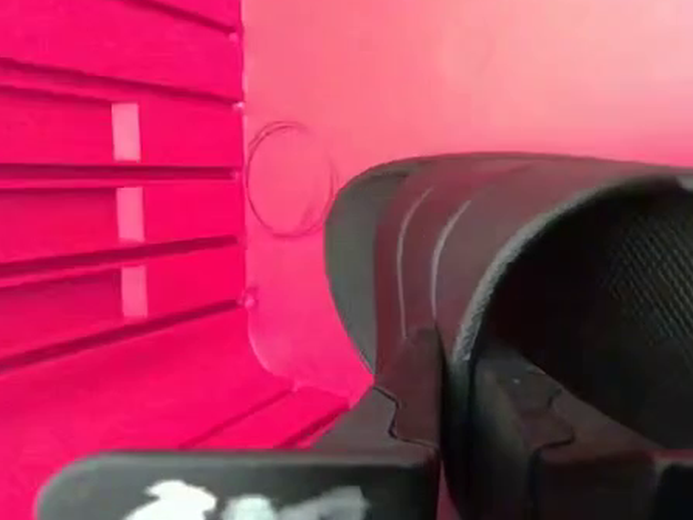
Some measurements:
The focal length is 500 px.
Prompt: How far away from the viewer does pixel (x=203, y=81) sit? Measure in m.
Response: 0.215 m

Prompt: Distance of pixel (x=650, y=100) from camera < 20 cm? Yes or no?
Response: yes

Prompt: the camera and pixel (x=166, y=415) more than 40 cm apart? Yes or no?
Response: no

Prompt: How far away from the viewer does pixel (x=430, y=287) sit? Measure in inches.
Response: 4.2 in

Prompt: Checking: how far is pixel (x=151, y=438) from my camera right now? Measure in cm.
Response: 19.0 cm

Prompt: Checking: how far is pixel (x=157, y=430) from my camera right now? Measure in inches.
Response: 7.6 in

